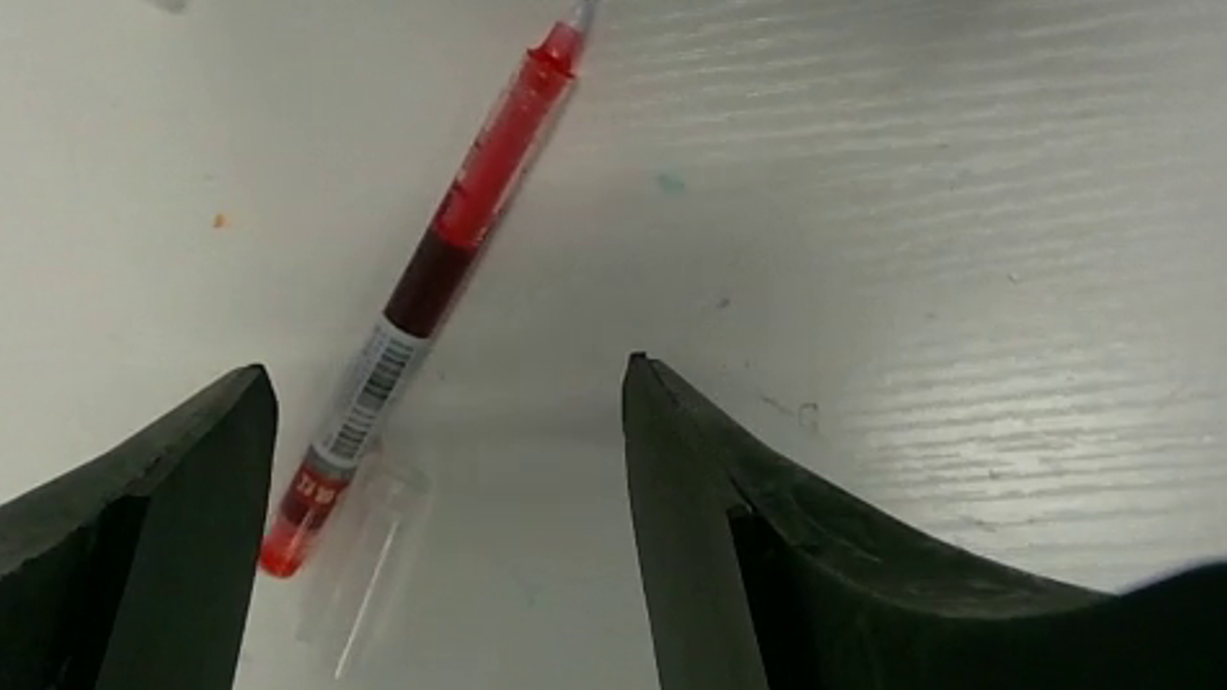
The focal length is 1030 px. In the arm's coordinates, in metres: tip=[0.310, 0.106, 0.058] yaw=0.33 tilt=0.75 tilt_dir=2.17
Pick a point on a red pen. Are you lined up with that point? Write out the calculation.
Red pen: at (510, 140)
Where the gripper would land if lowered vertically: (496, 335)
Offset right in the image ≈ 0.004 m
Offset up in the image ≈ 0.033 m
Image right, in the arm's axes = (cos(yaw), sin(yaw)) = (cos(0.33), sin(0.33)) = (0.946, 0.324)
Image up, in the arm's axes = (-sin(yaw), cos(yaw)) = (-0.324, 0.946)
Move = offset right · image right + offset up · image up = 0.004 · (0.946, 0.324) + 0.033 · (-0.324, 0.946) = (-0.007, 0.033) m
Target = tip + move = (0.310, 0.106) + (-0.007, 0.033) = (0.303, 0.139) m
Length of the move = √((-0.007)² + 0.033²) = 0.034 m
Lined up (within 0.02 m)? 0.034 ≥ 0.02, so no
